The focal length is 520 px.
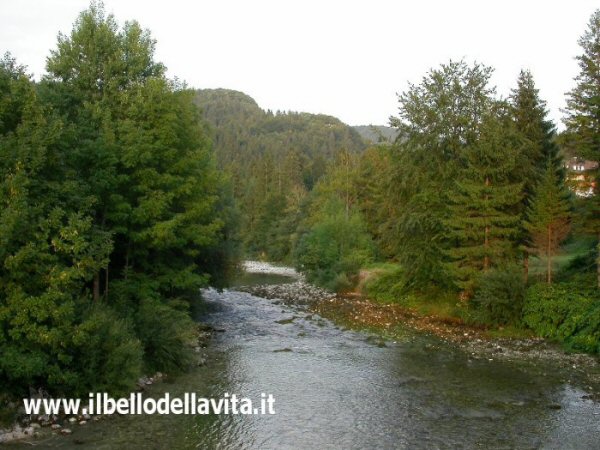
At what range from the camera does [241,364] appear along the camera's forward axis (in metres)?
21.0

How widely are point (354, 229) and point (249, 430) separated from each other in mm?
36456

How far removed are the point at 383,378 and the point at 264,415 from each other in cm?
584

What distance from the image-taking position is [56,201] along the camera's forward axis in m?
15.1

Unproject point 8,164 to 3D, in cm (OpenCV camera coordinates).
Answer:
(-787, -163, 1398)

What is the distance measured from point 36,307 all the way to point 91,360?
2483 millimetres

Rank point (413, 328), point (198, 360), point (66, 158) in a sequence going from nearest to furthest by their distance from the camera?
point (66, 158)
point (198, 360)
point (413, 328)

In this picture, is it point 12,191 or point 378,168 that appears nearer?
point 12,191

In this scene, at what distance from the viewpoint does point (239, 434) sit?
14195mm

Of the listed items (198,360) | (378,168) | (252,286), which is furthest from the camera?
(378,168)

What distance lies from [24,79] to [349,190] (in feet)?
161

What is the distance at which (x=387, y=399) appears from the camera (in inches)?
682

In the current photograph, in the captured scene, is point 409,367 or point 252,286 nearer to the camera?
point 409,367

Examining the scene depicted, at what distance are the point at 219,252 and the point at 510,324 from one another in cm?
1716

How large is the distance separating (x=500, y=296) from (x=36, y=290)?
22.1 metres

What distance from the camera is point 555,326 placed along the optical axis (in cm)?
2544

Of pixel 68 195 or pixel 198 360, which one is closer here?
pixel 68 195

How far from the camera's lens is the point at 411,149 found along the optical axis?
117 feet

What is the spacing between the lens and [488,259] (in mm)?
30141

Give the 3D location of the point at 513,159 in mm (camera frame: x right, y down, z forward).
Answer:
(12028, -3690, 29188)

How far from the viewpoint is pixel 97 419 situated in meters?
14.5

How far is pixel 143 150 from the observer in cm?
2166

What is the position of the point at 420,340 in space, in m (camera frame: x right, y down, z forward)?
(6.09, 5.83, 26.17)
